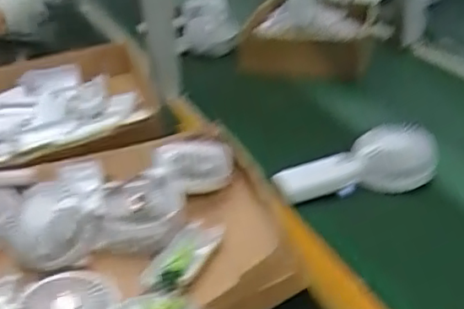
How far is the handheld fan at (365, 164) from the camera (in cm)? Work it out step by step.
Edge pixels: (271, 177), (438, 159)
Actual span ≈ 19.7 cm
Span in pixels = √((438 − 271)² + (177 − 159)²) = 168 px
Focal length ≈ 610 px
Depth = focal length × actual span ÷ span in pixels = 610 × 19.7 ÷ 168 = 71.5 cm
